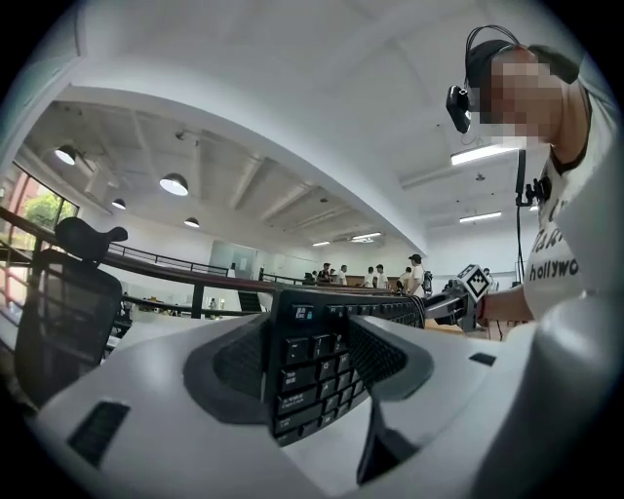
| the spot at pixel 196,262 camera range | 15.8 ft |
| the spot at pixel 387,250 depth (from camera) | 17.6 ft |
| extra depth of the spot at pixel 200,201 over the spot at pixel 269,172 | 4.1 ft |
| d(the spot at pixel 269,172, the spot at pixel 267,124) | 9.2 ft |
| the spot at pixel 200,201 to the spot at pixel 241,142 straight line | 17.7 ft |
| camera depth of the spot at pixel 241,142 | 3.5 ft |
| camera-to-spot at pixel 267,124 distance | 3.5 ft |
